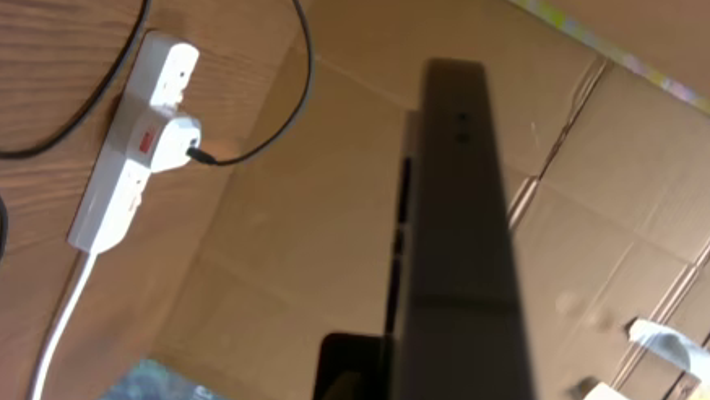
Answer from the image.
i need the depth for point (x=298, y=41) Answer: Roughly 842 millimeters from the viewpoint.
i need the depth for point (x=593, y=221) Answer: Roughly 833 millimeters from the viewpoint.
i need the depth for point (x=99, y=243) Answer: Roughly 503 millimeters from the viewpoint.
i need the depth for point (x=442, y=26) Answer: Roughly 827 millimeters from the viewpoint.
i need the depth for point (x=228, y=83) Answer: Roughly 670 millimeters from the viewpoint.
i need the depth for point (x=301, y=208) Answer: Roughly 906 millimeters from the viewpoint.
